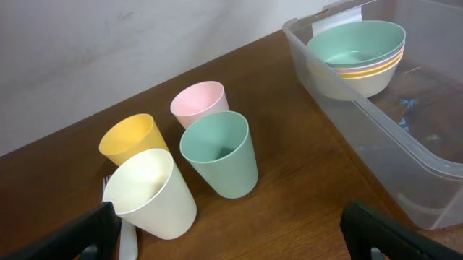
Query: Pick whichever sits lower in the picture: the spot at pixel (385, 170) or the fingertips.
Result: The fingertips are lower in the picture.
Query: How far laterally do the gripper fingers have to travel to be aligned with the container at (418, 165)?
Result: Should be 12.3 cm to the right.
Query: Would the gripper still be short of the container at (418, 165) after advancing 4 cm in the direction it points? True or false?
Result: true
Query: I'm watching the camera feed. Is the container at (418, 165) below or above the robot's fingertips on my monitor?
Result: The container at (418, 165) appears above the robot's fingertips in the image.
